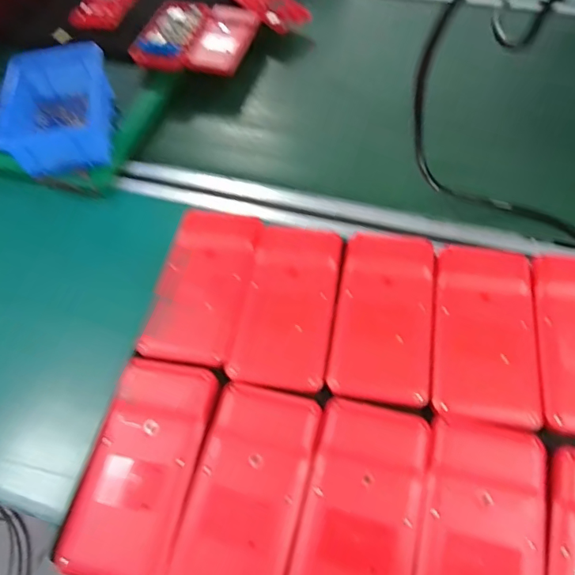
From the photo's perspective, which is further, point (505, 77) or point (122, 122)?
point (505, 77)

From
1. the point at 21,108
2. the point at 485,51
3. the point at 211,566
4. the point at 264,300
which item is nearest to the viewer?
the point at 211,566

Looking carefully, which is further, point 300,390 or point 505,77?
point 505,77

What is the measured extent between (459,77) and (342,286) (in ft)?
2.136

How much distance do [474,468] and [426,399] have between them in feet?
0.145

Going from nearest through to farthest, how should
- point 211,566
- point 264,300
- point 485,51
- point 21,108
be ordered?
point 211,566, point 264,300, point 21,108, point 485,51

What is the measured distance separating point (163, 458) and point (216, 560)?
0.206ft

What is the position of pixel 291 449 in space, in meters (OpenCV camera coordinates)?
(0.003, 0.094, 0.258)

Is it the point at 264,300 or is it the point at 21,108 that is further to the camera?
the point at 21,108

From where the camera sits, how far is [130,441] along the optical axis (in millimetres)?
277

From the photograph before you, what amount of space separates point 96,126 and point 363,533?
0.451 m

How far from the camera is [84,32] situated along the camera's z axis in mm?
617

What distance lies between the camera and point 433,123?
2.675 feet

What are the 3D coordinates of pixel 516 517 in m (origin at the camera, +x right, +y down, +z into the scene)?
(0.121, 0.121, 0.228)

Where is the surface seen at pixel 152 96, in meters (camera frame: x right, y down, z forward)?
(-0.159, -0.228, 0.538)

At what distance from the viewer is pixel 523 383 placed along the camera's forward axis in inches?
10.25

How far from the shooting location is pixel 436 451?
0.810 feet

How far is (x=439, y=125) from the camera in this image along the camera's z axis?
819 millimetres

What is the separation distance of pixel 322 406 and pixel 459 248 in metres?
0.148

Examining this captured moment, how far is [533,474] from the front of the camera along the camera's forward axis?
235mm

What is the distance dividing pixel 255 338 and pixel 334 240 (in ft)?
0.304

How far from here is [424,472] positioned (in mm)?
243

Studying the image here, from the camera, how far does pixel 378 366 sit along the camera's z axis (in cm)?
27.9
